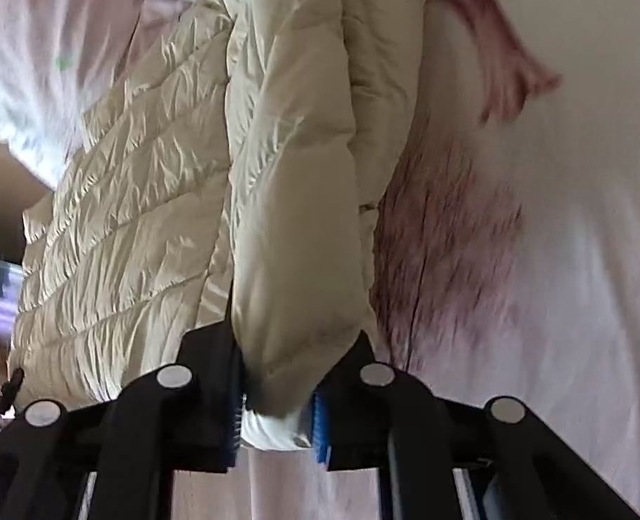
In the comparison between the spot at (543, 56) and the spot at (260, 274), the closer to the camera is the spot at (260, 274).
The spot at (260, 274) and the spot at (537, 358) sit about 0.104 meters from each other.
The depth of the spot at (276, 346) is 0.091 meters.
